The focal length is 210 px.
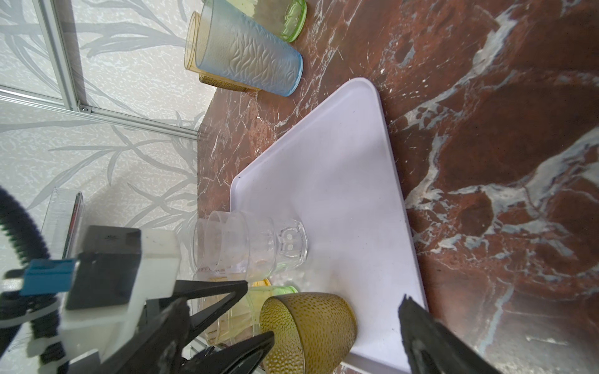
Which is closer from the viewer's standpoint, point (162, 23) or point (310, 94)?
point (310, 94)

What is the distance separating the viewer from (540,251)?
0.12m

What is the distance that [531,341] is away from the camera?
0.12 metres

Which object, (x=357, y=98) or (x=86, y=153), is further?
(x=86, y=153)

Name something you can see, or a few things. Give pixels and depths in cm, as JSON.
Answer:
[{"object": "pale lavender tray", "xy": [340, 162], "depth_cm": 24.8}]

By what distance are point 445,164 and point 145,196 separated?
2.984 ft

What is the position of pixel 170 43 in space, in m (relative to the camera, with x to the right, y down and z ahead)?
(-0.344, -0.388, 0.600)

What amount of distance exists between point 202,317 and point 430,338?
20.5 centimetres

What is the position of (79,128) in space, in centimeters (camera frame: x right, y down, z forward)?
(-73.6, -19.6, 73.3)

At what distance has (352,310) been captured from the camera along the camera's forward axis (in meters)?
0.22

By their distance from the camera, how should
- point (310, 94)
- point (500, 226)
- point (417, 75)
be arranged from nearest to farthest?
point (500, 226), point (417, 75), point (310, 94)

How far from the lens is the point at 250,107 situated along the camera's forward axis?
0.47 m

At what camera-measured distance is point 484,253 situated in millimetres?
143

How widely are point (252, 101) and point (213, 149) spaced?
283 millimetres

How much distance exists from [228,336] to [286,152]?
0.25 m

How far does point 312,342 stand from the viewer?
0.17 metres

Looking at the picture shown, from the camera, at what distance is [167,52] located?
0.62 metres

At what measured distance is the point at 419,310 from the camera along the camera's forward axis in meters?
0.08
